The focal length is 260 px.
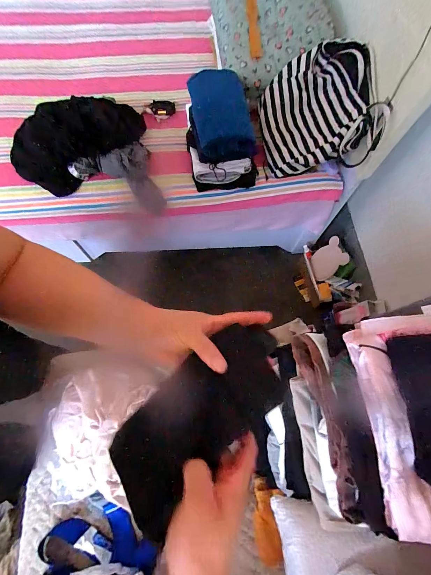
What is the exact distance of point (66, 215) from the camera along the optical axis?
0.854 m

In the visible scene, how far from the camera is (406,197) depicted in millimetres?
841

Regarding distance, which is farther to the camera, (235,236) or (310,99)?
(235,236)

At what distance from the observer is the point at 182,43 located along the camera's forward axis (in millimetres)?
1002

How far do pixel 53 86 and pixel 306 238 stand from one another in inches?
46.64

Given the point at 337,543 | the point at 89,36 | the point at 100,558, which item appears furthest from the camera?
the point at 89,36

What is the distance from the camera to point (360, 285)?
3.272 feet

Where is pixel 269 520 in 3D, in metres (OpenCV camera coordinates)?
(0.109, 0.470, 0.528)

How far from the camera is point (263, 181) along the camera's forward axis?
2.816 feet

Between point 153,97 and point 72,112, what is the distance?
297mm

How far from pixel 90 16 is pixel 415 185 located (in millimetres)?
1433

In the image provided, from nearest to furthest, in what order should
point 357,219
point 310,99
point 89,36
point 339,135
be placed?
point 339,135 < point 310,99 < point 357,219 < point 89,36

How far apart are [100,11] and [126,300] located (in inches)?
56.26

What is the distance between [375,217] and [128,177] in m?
0.854

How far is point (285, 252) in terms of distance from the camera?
1245 mm

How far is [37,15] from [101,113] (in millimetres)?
722

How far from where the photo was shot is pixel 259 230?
105.3 cm

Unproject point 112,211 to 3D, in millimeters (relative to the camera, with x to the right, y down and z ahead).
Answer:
(-340, -251, 869)

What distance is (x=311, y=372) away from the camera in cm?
45.5

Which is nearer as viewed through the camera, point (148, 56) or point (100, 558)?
point (100, 558)

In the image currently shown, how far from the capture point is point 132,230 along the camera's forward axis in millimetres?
988

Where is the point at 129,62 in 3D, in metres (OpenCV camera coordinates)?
(-0.349, -0.917, 1.068)

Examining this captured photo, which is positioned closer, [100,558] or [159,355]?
[159,355]
